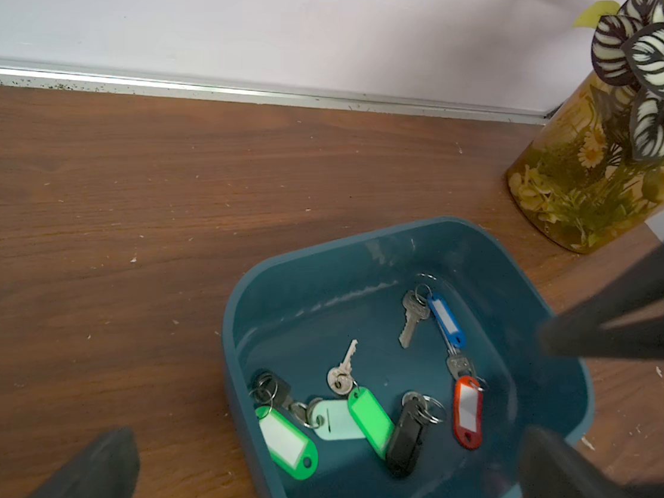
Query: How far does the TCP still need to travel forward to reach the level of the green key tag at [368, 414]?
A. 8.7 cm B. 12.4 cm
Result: B
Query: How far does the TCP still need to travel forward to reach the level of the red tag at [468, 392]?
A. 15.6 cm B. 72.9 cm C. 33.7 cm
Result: A
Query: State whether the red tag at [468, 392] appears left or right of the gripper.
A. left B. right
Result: B
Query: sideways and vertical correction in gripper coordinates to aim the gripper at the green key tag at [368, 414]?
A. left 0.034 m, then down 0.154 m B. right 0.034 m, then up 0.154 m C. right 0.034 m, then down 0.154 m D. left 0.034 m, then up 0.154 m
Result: C
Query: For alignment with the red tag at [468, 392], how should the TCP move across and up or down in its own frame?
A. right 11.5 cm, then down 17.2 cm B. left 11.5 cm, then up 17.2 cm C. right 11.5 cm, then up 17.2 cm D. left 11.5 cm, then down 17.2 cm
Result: A
